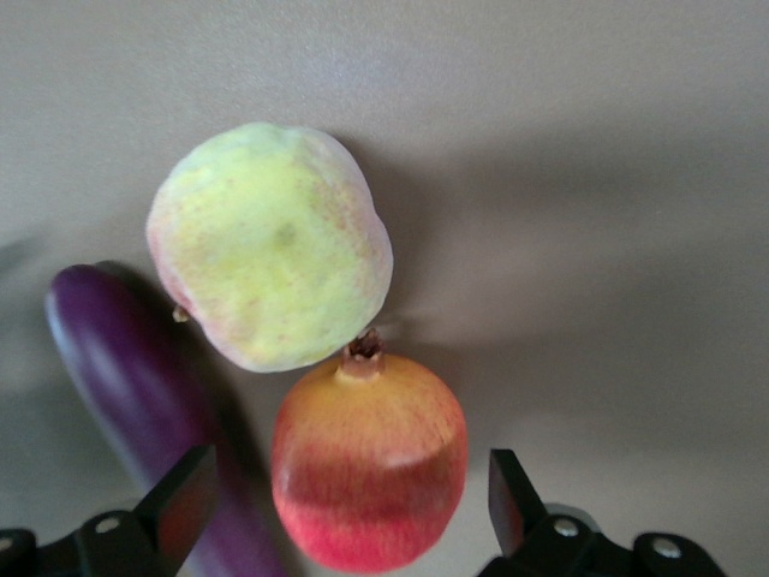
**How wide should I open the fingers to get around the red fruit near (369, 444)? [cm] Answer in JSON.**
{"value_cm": 7.4}

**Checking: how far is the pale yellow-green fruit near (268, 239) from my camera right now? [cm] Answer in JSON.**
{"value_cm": 12.6}

